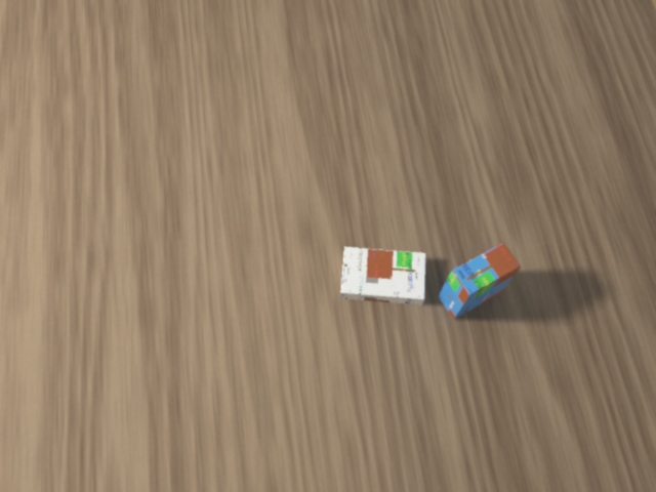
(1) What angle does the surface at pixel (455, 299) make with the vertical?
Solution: ~0 degrees
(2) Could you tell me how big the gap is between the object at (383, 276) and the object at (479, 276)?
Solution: ~1.6 cm
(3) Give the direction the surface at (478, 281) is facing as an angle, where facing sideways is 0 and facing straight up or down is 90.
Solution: ~89 degrees
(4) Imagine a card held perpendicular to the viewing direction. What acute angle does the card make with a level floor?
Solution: ~22 degrees
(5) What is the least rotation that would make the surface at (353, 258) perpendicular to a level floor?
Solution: ~90 degrees
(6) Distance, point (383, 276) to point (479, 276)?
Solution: ~10.4 cm
